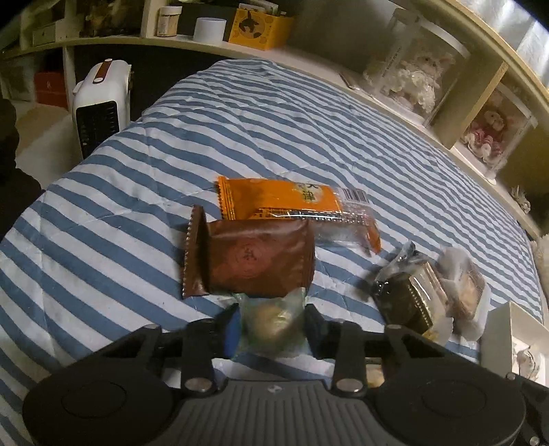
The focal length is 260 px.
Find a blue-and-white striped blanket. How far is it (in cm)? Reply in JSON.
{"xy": [90, 260], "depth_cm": 12.6}
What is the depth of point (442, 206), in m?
0.296
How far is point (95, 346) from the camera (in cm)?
10.6
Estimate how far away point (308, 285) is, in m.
0.170
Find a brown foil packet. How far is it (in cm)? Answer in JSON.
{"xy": [254, 257], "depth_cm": 15.2}
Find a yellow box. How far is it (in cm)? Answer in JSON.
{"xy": [264, 31], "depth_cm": 38.0}
